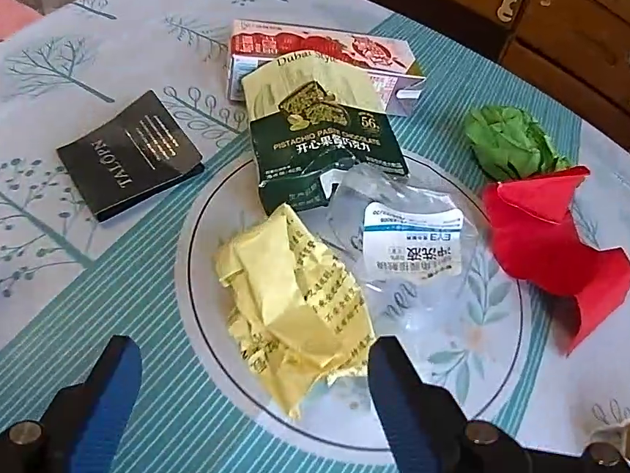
Input: Which is the more distant of the green chocolate box at (316,126) and the red-and-white carton?
Output: The red-and-white carton.
Input: Which is the more distant of the crumpled yellow wrapper and the flat black box at (130,155)?
Output: The flat black box.
Input: Before I do anything, I need to know how wide the crumpled yellow wrapper is. Report lengths in cm.
Output: ~5.7 cm.
Input: Quick check: width of the flat black box at (130,155) (cm)?
Output: ~7.1 cm.
Input: Along the viewing direction, how far away is the green paper ball (cm)?
Output: ~27.0 cm.
